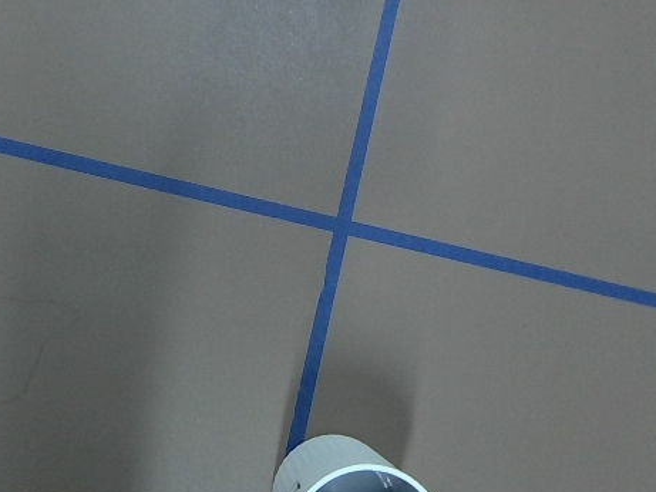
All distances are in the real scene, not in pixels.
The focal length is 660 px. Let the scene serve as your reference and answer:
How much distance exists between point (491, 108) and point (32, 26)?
310 mm

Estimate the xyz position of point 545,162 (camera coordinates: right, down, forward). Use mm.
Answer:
(148, -57, 459)

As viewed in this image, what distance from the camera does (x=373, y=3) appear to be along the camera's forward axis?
44.9cm

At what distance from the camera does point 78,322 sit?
400 mm

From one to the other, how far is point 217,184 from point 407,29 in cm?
16.9

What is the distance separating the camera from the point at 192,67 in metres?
0.424

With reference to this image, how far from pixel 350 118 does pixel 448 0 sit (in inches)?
4.36

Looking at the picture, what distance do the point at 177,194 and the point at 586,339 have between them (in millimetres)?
288

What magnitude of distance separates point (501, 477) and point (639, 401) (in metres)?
0.107

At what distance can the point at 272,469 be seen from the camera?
0.413 m

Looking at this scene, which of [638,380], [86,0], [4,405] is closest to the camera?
[4,405]

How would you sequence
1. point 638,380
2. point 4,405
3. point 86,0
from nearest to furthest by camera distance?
point 4,405 < point 86,0 < point 638,380

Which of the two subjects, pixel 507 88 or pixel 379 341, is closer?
pixel 379 341

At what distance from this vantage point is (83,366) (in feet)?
1.308

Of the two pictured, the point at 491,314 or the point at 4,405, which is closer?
the point at 4,405

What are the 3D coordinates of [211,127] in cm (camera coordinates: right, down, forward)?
(-7.6, -7.8, 42.3)

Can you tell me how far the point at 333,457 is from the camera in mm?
367

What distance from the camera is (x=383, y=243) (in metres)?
0.436

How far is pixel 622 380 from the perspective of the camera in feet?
1.494

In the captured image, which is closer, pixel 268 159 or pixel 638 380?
pixel 268 159

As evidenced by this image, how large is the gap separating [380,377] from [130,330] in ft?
0.531

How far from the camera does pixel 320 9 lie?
0.442 meters

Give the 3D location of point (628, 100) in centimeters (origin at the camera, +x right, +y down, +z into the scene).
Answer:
(20.9, -10.2, 47.3)
